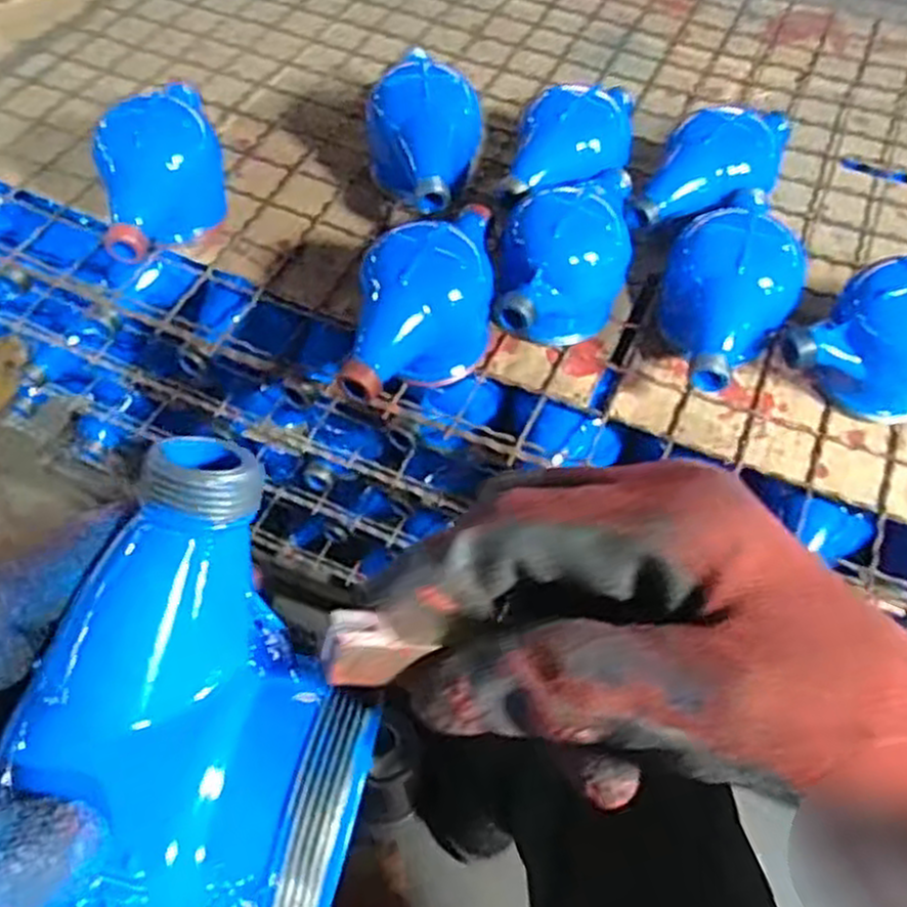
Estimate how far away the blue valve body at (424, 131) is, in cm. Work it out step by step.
Opposite edges: (422, 49), (422, 216)
Physical size ≈ 12.3 cm
Apparent size = 216 - 49 = 167 px
Focal length ≈ 810 px
Depth = focal length × physical size / apparent size = 810 × 12.3 / 167 = 59.7 cm
